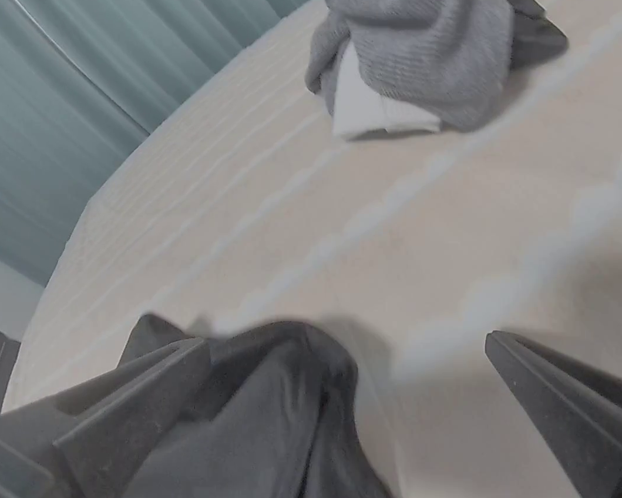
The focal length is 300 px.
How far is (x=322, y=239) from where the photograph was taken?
0.602 ft

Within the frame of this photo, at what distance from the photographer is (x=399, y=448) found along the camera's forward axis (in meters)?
0.104

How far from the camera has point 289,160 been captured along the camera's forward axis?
256 millimetres

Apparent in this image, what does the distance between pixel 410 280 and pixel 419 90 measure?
9.5cm

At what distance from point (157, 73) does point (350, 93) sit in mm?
1339

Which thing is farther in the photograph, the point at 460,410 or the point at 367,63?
the point at 367,63

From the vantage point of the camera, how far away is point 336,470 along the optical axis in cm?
9.7

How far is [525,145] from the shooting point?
124 millimetres

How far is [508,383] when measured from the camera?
0.079 metres

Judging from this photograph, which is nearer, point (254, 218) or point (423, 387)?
point (423, 387)

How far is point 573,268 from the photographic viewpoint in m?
0.091

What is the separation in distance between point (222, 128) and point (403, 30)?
365 mm

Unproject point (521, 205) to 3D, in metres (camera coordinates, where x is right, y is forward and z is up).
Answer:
(0.093, 0.115, 0.016)

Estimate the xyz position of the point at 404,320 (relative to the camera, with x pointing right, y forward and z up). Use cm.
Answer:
(4.0, 12.8, -3.1)

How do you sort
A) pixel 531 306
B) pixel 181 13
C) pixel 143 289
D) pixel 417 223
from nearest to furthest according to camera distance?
1. pixel 531 306
2. pixel 417 223
3. pixel 143 289
4. pixel 181 13

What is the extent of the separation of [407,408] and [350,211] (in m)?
0.110

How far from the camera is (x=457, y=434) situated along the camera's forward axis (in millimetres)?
94

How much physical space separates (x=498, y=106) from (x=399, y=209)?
0.088 metres

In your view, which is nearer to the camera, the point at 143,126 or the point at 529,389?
the point at 529,389

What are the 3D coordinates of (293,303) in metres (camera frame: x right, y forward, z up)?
(-0.010, 0.172, -0.031)

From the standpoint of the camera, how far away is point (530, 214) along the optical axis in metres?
0.111

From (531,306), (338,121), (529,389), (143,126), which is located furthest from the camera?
(143,126)
